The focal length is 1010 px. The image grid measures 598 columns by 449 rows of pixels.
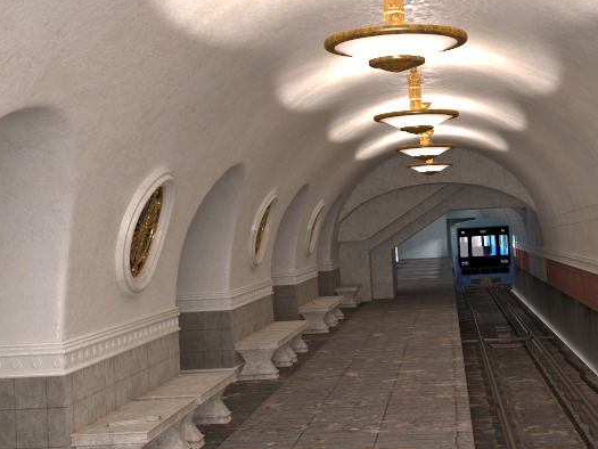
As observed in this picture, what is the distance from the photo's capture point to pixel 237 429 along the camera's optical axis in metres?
10.5

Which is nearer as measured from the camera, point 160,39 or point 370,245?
point 160,39

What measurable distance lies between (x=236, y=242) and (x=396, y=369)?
2.85 m

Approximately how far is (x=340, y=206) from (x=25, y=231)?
17747 mm

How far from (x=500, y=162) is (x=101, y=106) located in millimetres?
18648

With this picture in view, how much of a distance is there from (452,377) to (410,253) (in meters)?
51.0

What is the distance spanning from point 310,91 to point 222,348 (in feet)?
12.8

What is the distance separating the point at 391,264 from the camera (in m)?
28.6

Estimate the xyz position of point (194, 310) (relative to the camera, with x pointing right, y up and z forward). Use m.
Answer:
(-1.41, -1.17, 14.01)

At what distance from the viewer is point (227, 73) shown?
9.19 metres

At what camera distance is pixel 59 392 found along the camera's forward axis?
8024 mm

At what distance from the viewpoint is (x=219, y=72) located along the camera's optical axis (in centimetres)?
899

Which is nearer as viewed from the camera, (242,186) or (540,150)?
(242,186)

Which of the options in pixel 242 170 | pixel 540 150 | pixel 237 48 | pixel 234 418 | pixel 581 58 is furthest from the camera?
pixel 540 150

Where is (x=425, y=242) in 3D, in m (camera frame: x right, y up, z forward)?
(8.02, -1.12, 63.68)

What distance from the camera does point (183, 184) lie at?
10.5 m

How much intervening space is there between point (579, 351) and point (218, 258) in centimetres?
1044

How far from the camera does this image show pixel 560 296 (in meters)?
24.2

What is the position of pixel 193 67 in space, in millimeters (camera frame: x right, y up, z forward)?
(-861, 1284, 8350)

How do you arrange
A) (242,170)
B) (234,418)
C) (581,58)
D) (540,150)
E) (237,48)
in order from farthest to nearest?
(540,150)
(242,170)
(234,418)
(581,58)
(237,48)

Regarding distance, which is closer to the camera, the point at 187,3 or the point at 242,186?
the point at 187,3

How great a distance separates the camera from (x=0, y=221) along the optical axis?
26.0ft

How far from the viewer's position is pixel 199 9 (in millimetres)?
7275
